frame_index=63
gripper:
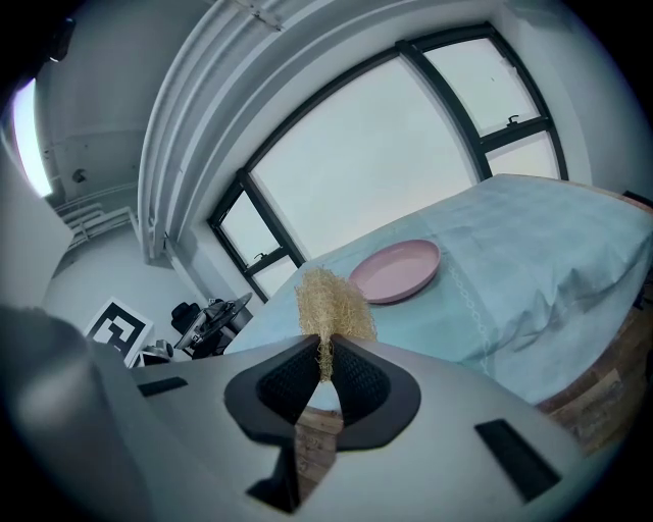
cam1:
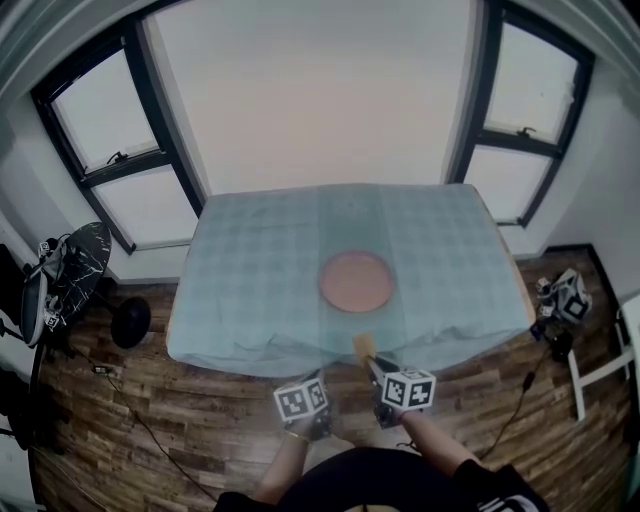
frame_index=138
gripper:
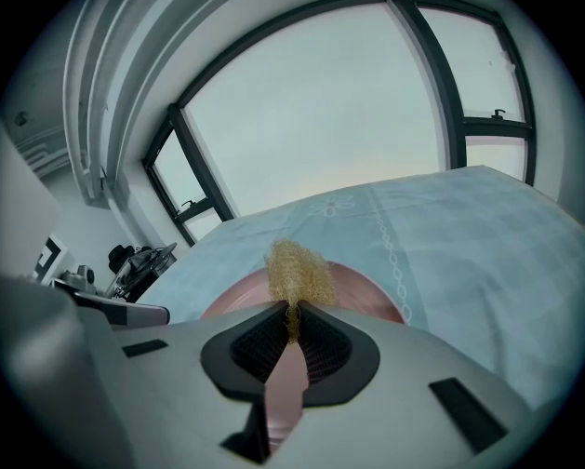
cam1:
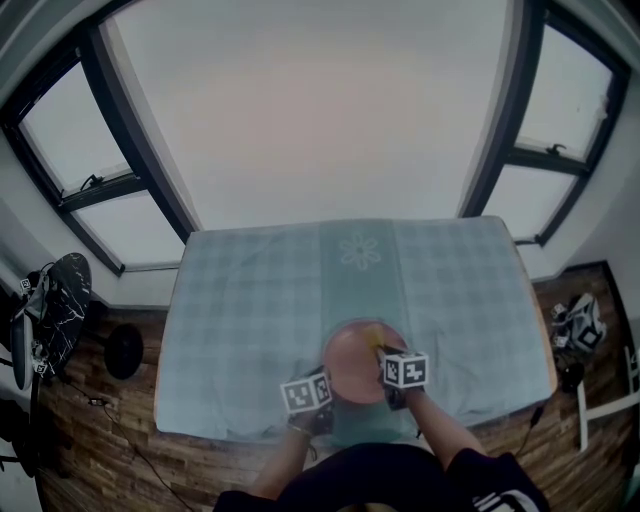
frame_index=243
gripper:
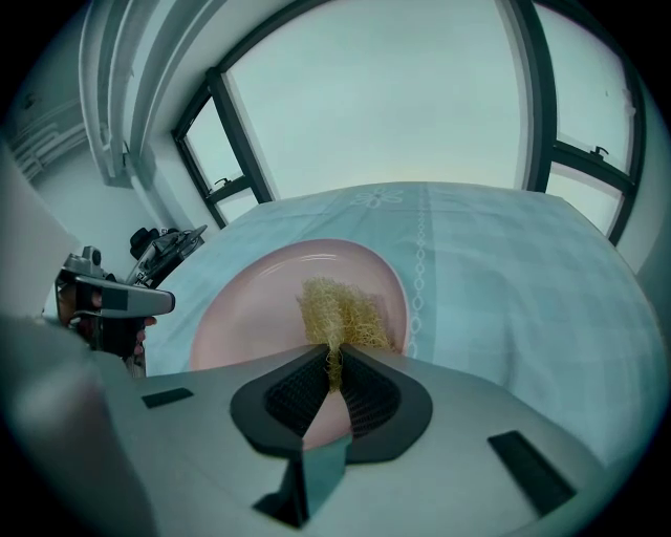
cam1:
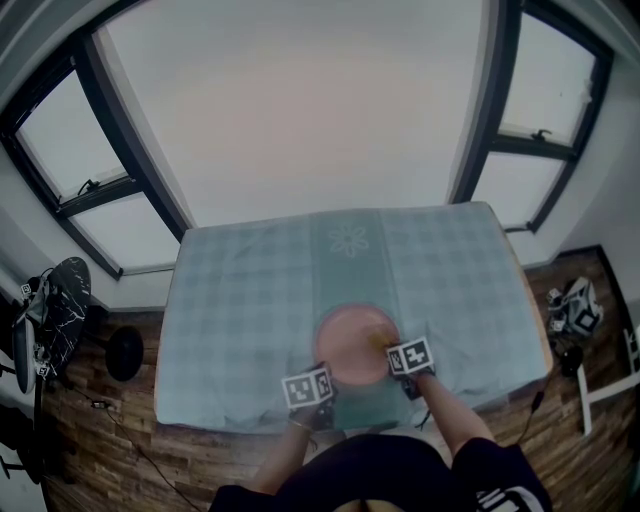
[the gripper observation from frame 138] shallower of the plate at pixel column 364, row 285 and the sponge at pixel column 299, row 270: The sponge
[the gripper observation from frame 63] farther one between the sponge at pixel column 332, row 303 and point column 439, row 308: Point column 439, row 308
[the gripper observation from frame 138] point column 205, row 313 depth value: 6.9 inches
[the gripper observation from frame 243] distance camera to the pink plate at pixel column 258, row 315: 8.1 inches
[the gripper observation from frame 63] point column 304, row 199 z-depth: 48.7 inches
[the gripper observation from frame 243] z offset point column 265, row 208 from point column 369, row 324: 23.0 inches
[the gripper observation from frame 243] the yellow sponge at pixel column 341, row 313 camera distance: 4.6 inches
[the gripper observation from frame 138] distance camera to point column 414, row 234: 7.8 inches
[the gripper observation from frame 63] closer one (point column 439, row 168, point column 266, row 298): Point column 439, row 168
